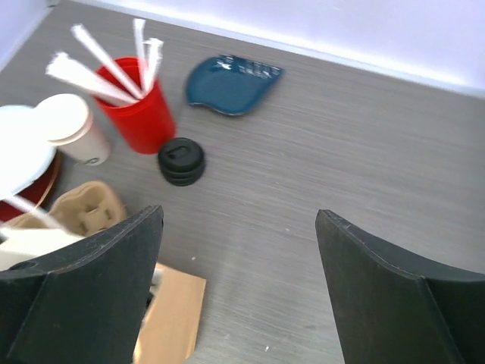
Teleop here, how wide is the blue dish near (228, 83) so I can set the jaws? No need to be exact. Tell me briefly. About 17 cm across.
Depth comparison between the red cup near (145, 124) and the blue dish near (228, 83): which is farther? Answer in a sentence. The blue dish is deeper.
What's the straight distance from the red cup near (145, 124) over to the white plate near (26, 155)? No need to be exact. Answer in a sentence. I get 27 cm.
